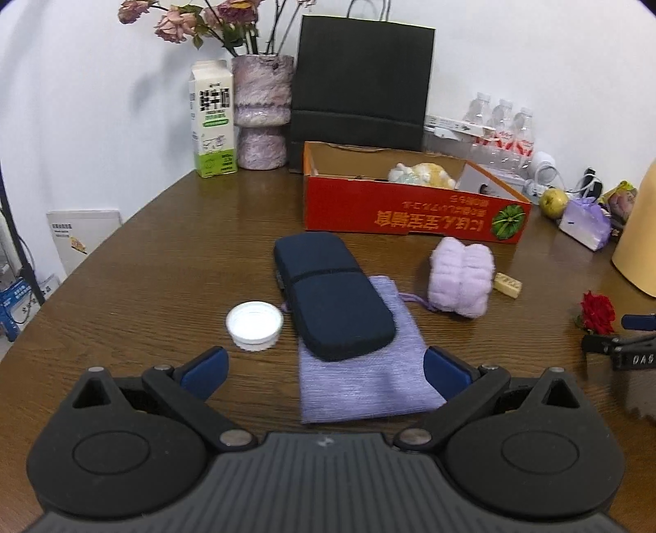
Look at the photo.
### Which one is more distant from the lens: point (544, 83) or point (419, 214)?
That would be point (544, 83).

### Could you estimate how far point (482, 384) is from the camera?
8.2 cm or so.

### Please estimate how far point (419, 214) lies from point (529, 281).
Straight line: 16.7 cm.

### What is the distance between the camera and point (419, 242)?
37.3 cm or so.

